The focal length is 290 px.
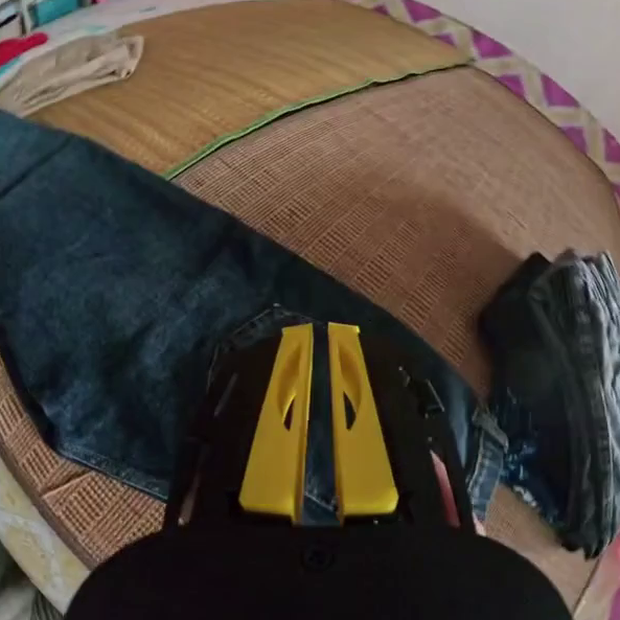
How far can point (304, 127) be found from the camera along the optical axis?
1.866 feet

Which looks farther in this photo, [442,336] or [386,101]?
[386,101]

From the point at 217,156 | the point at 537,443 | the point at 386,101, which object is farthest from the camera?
the point at 386,101

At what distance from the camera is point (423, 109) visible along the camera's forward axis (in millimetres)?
736

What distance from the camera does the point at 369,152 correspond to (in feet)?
1.874

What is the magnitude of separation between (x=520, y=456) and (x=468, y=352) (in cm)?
17.8

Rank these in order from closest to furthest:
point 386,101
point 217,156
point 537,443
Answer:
1. point 537,443
2. point 217,156
3. point 386,101

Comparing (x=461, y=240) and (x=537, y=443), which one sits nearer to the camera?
(x=537, y=443)

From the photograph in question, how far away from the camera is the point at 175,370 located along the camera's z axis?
0.306 m

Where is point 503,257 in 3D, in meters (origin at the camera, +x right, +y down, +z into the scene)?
(0.394, -0.114, 0.528)

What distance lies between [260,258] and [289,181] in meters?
0.191

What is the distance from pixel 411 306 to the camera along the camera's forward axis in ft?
1.411

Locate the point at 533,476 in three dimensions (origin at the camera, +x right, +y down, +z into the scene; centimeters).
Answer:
(34.0, 24.8, 32.6)

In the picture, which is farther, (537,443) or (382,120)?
(382,120)

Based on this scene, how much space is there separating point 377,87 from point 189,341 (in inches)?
34.54

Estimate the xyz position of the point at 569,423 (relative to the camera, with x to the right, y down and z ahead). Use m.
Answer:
(0.363, 0.154, 0.298)

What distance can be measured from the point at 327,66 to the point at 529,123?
98.7 cm

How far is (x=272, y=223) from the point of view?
0.448 m

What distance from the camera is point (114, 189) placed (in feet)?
1.265

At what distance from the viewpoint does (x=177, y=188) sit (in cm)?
40.0

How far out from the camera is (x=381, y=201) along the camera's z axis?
1.680 ft

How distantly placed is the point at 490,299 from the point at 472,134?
608 millimetres

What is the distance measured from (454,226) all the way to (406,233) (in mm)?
124
